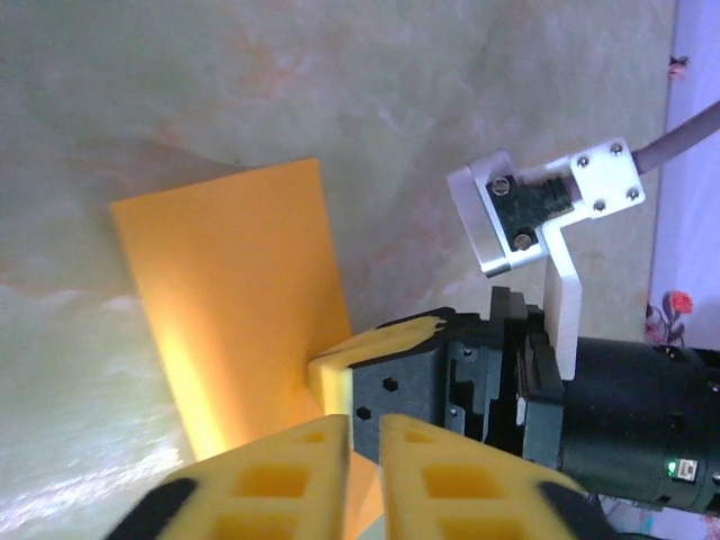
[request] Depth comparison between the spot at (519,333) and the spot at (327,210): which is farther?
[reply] spot at (327,210)
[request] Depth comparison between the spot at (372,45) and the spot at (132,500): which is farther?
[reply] spot at (372,45)
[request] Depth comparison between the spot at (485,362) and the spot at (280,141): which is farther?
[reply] spot at (280,141)
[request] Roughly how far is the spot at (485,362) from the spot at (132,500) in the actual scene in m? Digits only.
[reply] 0.136
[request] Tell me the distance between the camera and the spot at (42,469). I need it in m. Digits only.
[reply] 0.138
